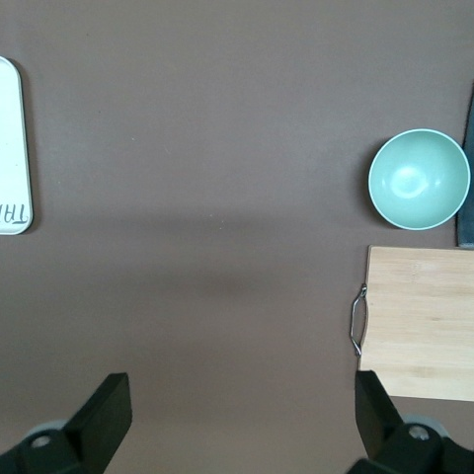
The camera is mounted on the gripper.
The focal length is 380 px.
Checking: how far is the wooden cutting board from my camera right now?

57.5 centimetres

Teleop here, how wide is the mint green bowl so I can set the jaws?

13.2 centimetres

How far is it from the wooden cutting board located at (445, 335) over to the mint green bowl located at (419, 180)?

23.8 centimetres

Estimate the distance from the camera to the mint green bowl.

54.6 centimetres

